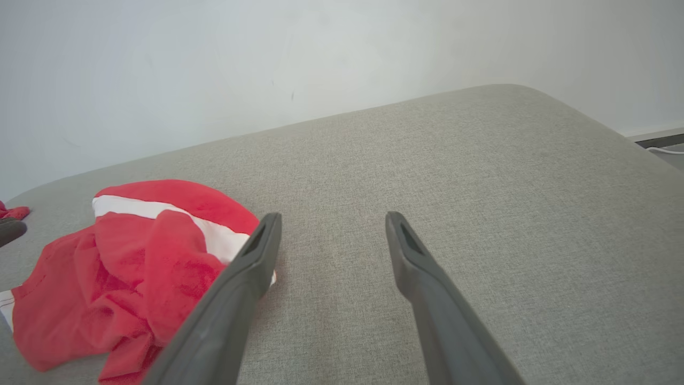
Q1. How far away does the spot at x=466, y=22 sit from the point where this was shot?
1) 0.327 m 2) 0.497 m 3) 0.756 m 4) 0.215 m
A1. 2) 0.497 m

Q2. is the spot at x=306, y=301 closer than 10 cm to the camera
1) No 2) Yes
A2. 1) No

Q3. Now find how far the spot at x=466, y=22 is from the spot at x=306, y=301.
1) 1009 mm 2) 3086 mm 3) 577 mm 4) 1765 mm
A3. 3) 577 mm

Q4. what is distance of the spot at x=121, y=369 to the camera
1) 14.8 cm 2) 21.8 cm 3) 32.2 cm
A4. 1) 14.8 cm

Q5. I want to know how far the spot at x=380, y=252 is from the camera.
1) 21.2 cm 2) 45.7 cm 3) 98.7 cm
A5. 1) 21.2 cm

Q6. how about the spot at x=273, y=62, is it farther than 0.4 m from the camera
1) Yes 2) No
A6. 1) Yes

